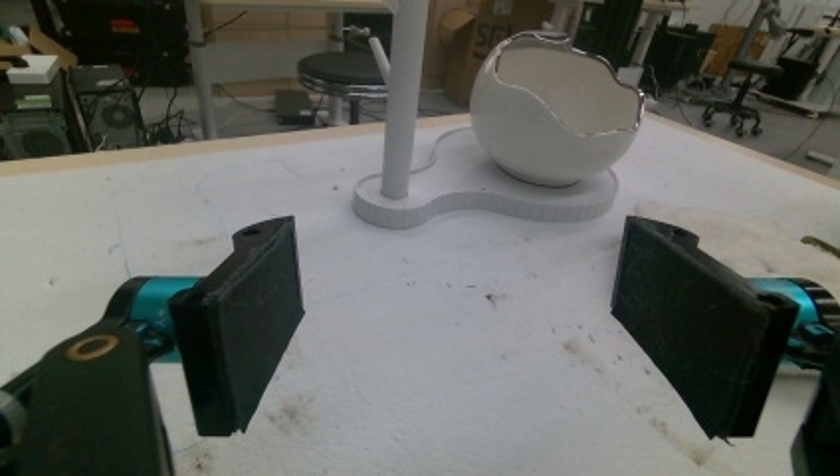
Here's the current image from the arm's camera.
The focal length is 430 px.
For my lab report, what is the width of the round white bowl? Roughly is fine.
About 125 millimetres across.
